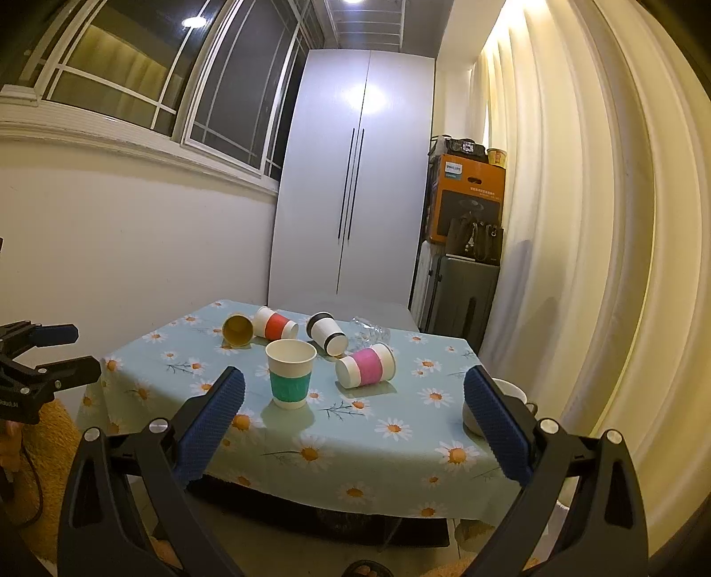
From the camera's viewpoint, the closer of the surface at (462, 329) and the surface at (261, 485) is the surface at (261, 485).
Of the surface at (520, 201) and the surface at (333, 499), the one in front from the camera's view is the surface at (333, 499).
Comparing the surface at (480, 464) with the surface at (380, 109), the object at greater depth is the surface at (380, 109).
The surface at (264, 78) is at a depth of 48.4 inches.
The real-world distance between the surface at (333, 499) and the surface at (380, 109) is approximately 81.0 inches.
